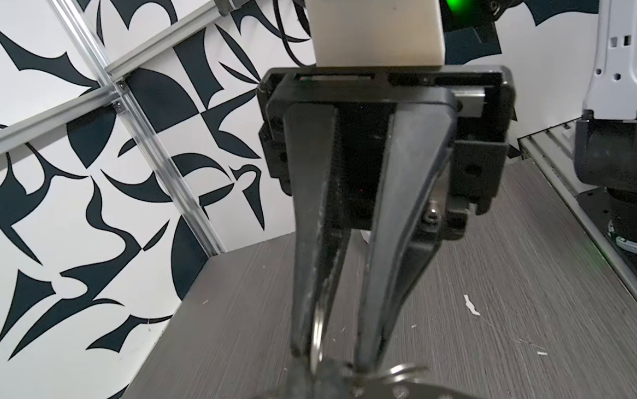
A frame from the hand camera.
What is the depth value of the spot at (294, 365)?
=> From the viewpoint of this photo, the spot at (294, 365) is 91 mm away.
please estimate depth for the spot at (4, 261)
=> The distance from the camera to the spot at (4, 261) is 537 mm.
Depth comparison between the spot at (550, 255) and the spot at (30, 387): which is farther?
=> Between the spot at (550, 255) and the spot at (30, 387), the greater distance from the camera belongs to the spot at (30, 387).
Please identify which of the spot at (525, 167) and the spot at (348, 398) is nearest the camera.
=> In this photo, of the spot at (525, 167) and the spot at (348, 398), the one closer to the camera is the spot at (348, 398).
